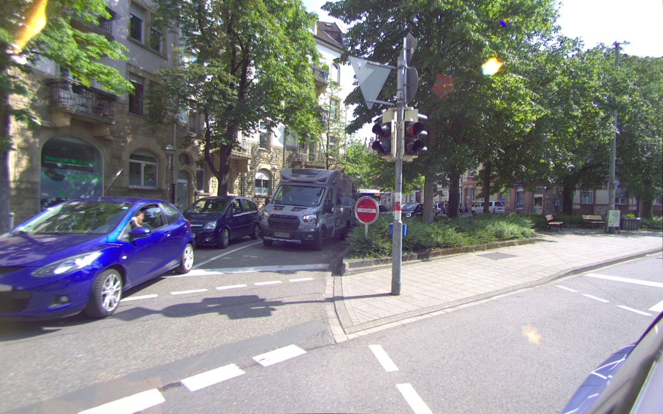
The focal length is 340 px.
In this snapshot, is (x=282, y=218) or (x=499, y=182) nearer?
(x=282, y=218)

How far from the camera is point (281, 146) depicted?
28.5 m

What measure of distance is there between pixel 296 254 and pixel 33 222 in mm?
5974

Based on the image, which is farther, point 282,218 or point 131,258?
point 282,218

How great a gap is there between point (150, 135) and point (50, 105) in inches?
198

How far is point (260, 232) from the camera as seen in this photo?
10.4 metres

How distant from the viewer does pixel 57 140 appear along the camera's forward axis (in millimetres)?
14603

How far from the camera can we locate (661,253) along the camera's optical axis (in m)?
11.7

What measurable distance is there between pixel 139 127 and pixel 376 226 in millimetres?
14459

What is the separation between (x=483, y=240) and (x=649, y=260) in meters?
4.61

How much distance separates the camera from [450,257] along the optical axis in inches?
353

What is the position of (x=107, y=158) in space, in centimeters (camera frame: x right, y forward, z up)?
(-1012, 1580, 197)

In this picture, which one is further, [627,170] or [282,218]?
[627,170]

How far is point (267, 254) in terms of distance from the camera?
9.30 meters

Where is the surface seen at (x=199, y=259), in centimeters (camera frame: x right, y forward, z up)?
(-305, 816, -129)

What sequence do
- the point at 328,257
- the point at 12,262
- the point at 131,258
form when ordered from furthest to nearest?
the point at 328,257 → the point at 131,258 → the point at 12,262

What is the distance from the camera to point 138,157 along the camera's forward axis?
17719mm

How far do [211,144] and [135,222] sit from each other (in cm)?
1367

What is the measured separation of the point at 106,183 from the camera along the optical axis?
51.8 feet

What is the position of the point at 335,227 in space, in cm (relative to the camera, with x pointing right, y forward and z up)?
(29, 1220, -84)

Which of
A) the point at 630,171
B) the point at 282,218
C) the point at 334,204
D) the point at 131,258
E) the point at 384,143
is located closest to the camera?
the point at 131,258

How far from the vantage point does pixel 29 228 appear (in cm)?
479

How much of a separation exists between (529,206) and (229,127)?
3953 centimetres
